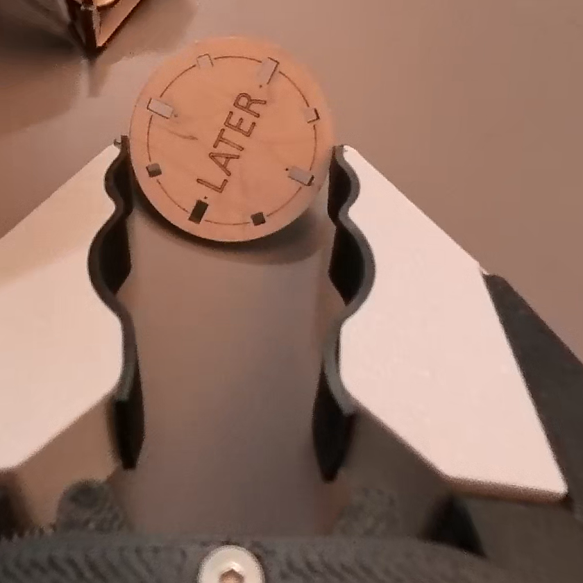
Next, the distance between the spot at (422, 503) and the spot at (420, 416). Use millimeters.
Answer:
9 millimeters
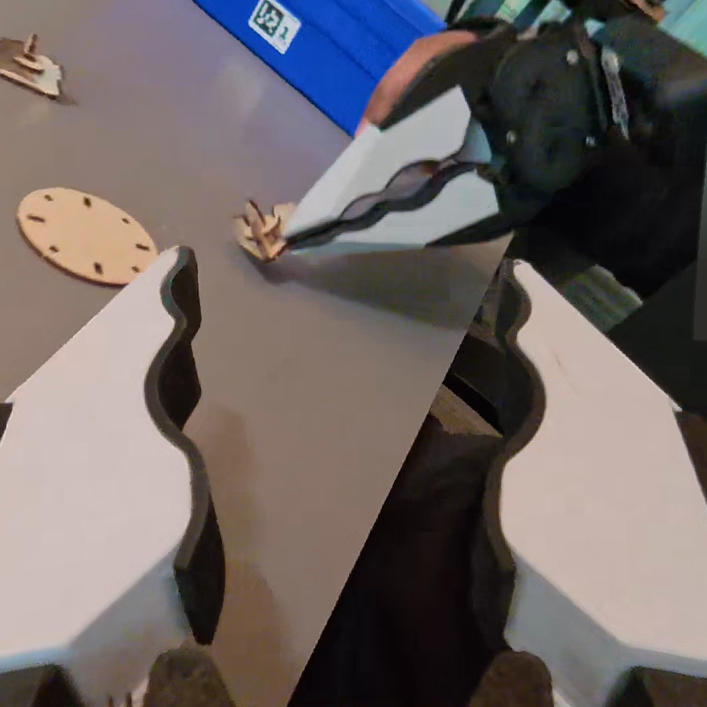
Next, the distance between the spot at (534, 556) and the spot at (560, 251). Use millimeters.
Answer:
1451 millimeters
